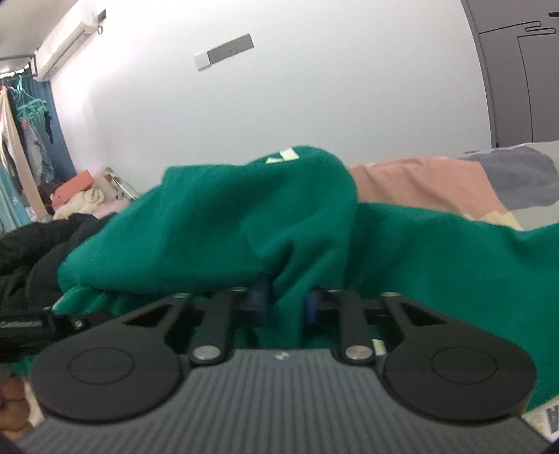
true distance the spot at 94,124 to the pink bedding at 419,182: 1973 mm.
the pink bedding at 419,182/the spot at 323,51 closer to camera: The pink bedding at 419,182.
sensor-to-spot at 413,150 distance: 1274 mm.
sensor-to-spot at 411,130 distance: 1224 mm.
